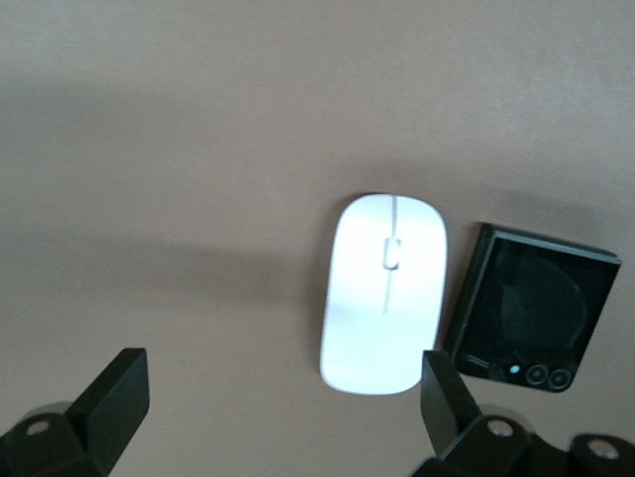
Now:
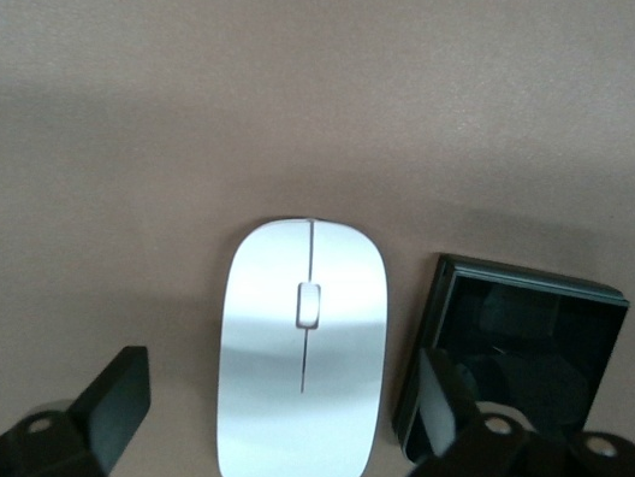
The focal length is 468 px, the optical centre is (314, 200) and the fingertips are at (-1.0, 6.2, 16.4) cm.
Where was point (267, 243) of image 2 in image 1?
[363, 211]
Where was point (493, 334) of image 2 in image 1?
[520, 279]
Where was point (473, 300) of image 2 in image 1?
[506, 255]
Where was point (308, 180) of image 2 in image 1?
[391, 167]
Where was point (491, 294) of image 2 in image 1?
[520, 251]
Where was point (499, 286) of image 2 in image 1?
[526, 246]
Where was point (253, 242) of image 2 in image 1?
[354, 209]
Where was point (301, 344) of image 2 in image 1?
[385, 280]
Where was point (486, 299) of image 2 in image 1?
[516, 254]
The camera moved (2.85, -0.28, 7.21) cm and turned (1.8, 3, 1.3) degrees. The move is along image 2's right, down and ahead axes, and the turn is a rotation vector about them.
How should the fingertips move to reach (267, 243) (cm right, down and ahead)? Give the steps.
Match in image 1: (363, 211)
Lens distortion: small
Without the rotation = (363, 211) rotated by (-1.8, -3, -1.3) degrees = (339, 225)
Shift in x = 339 - 267 = 72 px
Pixels from centre = 339 - 314 = 25 px
Depth = (focal length * move right - pixels from centre * move ahead) / shift = (468 * 2.85 - 25 * 7.21) / 72 = (1333.8 - 180.25) / 72 = 1153.55 / 72 = 16.0 cm
Right of the camera = (x - centre x) * depth / focal length = (267 - 314) * 16.0 / 468 = -1.6 cm
Down from the camera = (y - centre y) * depth / focal length = (243 - 200) * 16.0 / 468 = 1.5 cm
Offset = (right, down, depth) - fingertips = (-1.6, 1.5, 16.0) - (-1.0, 6.2, 16.4) = (-0.6, -4.7, -0.4) cm
Would closing now pinch that exact spot? no
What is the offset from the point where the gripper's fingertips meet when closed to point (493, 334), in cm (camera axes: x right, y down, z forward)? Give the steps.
Match in image 1: (520, 279)
Lens distortion: small
Without the rotation = (520, 279) rotated by (-1.8, -3, -1.3) degrees = (494, 288)
Shift in y = 288 - 334 = -46 px
Pixels from centre = 288 - 200 = 88 px
Depth = (focal length * move down - pixels from centre * move ahead) / shift = (468 * (-0.28) - 88 * 7.21) / (-46) = (-131.04 - 634.48) / (-46) = -765.52 / (-46) = 16.6 cm
Right of the camera = (x - centre x) * depth / focal length = (493 - 314) * 16.6 / 468 = 6.3 cm
Down from the camera = (y - centre y) * depth / focal length = (334 - 200) * 16.6 / 468 = 4.8 cm
Offset = (right, down, depth) - fingertips = (6.3, 4.8, 16.6) - (-1.0, 6.2, 16.4) = (7.3, -1.4, 0.2) cm
Would closing now pinch that exact spot? no
